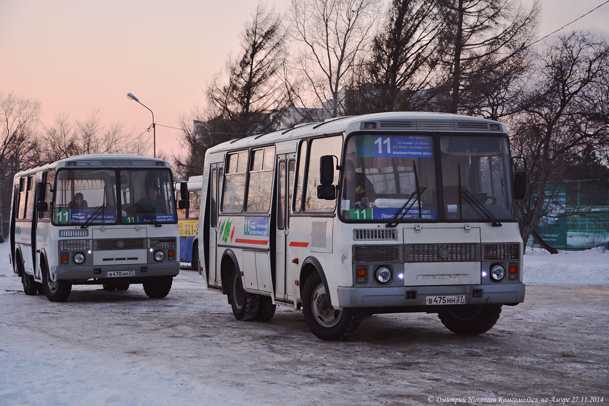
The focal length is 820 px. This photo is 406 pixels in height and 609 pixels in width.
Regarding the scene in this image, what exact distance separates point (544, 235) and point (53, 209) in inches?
1019

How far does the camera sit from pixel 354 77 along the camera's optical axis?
31.3 m

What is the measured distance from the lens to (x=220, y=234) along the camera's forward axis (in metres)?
13.7

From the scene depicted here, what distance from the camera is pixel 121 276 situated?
1591cm

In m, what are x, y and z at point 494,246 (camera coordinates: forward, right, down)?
(9.83, 2.27, 0.53)

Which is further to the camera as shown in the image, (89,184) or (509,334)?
(89,184)

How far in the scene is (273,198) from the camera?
11.7 meters

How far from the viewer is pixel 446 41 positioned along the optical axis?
98.6 ft

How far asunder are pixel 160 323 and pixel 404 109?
1782 cm

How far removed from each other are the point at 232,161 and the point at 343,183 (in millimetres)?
4360

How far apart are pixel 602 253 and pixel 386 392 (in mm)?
28270

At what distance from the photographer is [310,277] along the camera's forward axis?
10.4 m

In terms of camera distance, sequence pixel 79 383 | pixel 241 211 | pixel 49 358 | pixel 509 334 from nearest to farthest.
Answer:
1. pixel 79 383
2. pixel 49 358
3. pixel 509 334
4. pixel 241 211

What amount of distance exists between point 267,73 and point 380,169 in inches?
1441

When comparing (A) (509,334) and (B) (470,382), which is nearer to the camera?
(B) (470,382)

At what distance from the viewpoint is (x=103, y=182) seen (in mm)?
16188

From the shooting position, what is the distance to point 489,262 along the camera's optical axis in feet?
32.2

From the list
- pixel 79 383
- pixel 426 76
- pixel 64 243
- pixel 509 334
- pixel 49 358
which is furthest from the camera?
pixel 426 76

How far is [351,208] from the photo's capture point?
31.4ft

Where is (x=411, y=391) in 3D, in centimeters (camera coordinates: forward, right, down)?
(713, 93, 164)

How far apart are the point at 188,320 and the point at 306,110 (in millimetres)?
30321

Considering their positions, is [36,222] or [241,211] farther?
[36,222]

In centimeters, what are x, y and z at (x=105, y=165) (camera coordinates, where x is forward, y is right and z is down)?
(1630, -396, -74)
